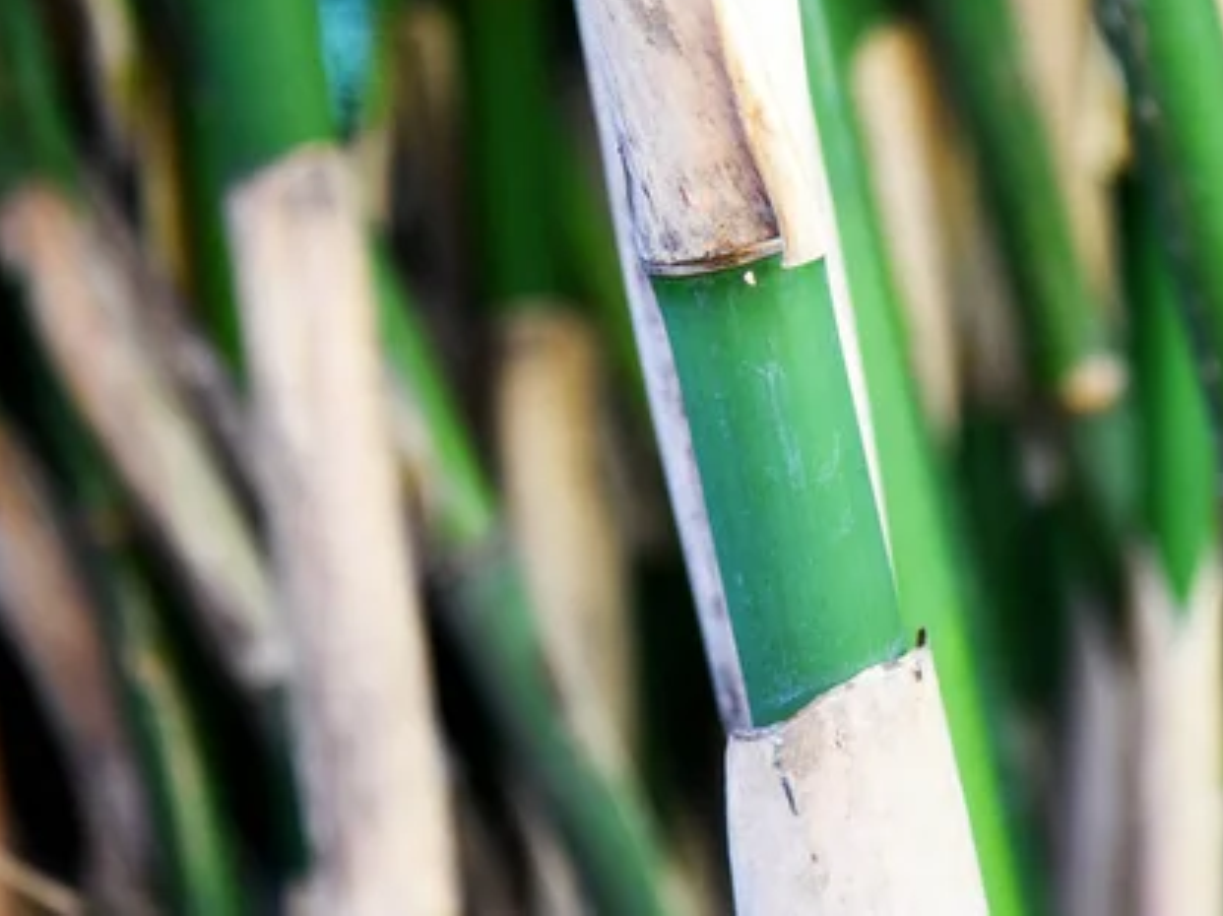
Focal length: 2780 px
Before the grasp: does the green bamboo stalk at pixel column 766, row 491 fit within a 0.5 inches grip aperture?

no

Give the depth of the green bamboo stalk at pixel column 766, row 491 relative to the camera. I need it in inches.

roughly 17.5 inches

